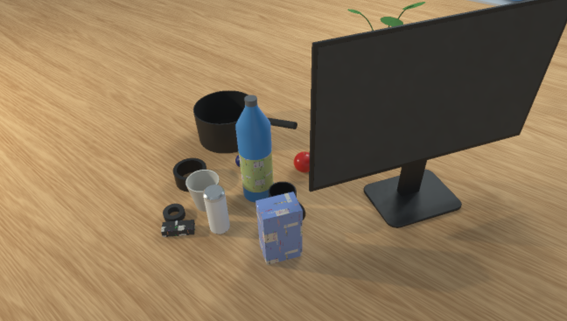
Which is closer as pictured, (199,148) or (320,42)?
(320,42)

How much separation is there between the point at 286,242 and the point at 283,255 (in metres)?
0.047

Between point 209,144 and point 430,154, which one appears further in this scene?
point 209,144

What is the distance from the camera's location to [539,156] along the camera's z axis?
1313mm

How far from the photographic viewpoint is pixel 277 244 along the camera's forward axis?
988 millimetres

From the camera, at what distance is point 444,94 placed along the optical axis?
3.221ft

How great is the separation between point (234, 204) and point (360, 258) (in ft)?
1.219

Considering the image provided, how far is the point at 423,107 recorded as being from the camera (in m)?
0.985

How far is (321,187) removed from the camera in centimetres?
103.1

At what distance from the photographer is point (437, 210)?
3.735ft

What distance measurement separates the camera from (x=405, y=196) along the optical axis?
118.1 cm

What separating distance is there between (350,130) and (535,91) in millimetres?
506

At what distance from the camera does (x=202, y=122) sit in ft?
4.280

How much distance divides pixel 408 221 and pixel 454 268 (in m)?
0.160

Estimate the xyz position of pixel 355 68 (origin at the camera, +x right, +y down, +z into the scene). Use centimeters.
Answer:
(14.1, -18.0, 85.3)

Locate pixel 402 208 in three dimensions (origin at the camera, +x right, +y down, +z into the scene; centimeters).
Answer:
(31.4, 12.8, 114.6)

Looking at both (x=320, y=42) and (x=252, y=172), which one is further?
(x=252, y=172)
